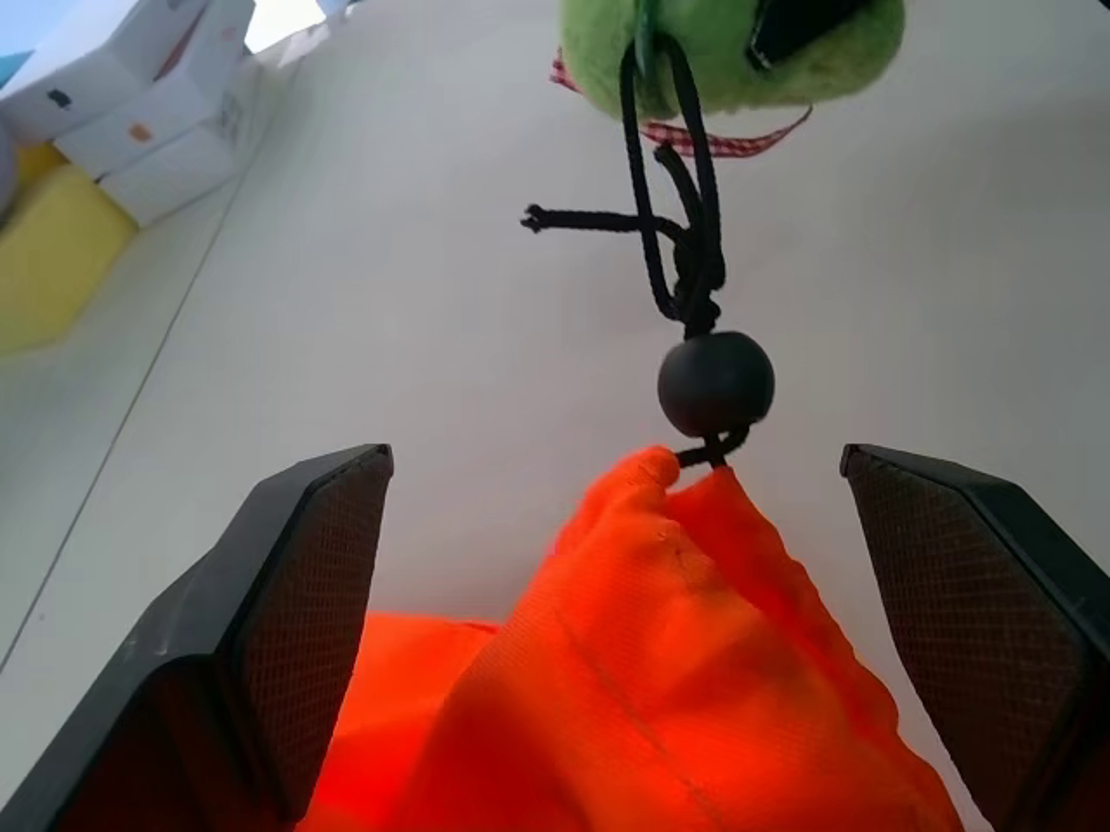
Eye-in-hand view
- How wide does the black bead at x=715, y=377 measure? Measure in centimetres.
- 1.7 cm.
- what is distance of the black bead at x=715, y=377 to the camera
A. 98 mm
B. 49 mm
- A. 98 mm
